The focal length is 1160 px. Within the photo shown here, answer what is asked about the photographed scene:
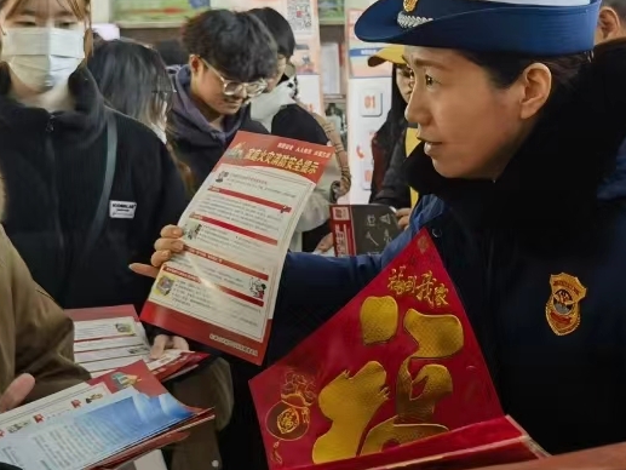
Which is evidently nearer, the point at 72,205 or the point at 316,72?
the point at 72,205

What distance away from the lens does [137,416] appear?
145 cm

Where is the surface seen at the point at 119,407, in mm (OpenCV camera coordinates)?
(-239, 214, 1468)

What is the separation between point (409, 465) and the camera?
100 centimetres

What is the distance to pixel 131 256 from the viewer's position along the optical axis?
9.46 ft

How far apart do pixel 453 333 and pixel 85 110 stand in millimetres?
1600

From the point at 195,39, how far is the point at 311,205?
87 centimetres

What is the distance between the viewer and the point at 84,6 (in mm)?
2985

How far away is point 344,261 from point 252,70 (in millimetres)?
2100

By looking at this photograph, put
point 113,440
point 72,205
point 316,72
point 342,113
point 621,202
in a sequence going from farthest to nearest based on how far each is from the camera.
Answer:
point 342,113
point 316,72
point 72,205
point 621,202
point 113,440

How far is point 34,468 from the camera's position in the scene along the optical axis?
136 cm

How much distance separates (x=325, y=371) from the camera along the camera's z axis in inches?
65.3

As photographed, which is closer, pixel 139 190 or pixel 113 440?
pixel 113 440

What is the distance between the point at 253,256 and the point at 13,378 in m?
0.53

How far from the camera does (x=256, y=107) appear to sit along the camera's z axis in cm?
513

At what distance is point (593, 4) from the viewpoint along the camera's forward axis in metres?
2.02

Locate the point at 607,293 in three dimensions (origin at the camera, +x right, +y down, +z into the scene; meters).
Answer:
(0.44, 0.09, 1.72)

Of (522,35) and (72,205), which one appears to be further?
(72,205)

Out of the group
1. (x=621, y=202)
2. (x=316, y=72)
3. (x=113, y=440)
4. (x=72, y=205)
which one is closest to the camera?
(x=113, y=440)

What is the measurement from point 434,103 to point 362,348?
1.66ft

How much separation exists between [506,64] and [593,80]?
5.9 inches

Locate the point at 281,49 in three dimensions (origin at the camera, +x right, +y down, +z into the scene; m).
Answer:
(-0.15, -0.94, 5.87)

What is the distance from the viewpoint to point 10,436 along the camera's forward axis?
1419 mm
